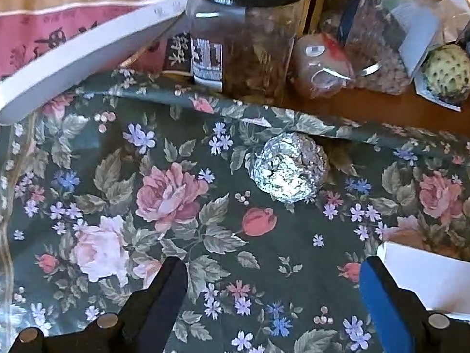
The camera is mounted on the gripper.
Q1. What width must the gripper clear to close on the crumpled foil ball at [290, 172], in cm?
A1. 5.5

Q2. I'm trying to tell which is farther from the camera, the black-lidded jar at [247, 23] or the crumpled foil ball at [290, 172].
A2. crumpled foil ball

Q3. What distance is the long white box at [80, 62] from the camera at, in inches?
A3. 7.6

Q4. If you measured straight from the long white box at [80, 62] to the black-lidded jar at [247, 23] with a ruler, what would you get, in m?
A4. 0.142

